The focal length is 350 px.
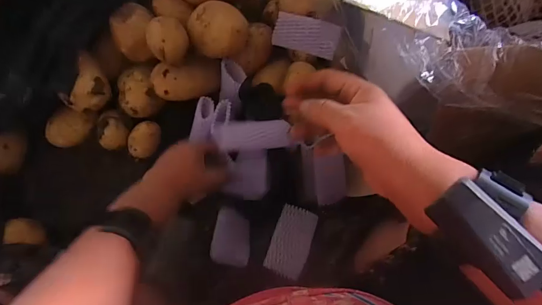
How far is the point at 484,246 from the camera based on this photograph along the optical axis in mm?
197

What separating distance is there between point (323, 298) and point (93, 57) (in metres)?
0.508

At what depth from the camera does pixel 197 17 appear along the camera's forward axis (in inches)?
20.93

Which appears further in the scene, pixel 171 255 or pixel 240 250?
pixel 240 250

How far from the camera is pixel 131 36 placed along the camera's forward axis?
556 millimetres

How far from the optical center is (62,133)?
1.918ft

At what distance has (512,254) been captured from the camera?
0.639 feet

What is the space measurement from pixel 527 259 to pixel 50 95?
0.636 meters

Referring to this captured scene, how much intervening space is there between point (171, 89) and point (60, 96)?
177 millimetres

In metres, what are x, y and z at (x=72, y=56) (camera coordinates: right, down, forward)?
(-0.304, -0.147, 0.540)

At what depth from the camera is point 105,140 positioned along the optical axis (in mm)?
598

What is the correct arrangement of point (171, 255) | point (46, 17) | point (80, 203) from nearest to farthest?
point (171, 255), point (46, 17), point (80, 203)

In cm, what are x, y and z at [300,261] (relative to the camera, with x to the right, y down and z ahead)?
(4.5, 16.7, 53.4)

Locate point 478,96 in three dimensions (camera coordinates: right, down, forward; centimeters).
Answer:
(19.1, -5.1, 32.5)

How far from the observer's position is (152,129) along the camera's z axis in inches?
23.72

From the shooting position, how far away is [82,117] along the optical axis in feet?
1.908

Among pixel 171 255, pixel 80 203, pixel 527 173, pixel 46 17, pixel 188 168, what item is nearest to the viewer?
pixel 527 173

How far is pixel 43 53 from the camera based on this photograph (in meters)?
0.531

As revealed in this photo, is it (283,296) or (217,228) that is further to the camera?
(217,228)

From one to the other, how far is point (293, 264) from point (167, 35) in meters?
0.381

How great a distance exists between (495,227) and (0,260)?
68.8 centimetres

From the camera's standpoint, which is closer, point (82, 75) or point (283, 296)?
point (283, 296)

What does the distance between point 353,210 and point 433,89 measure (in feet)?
0.920
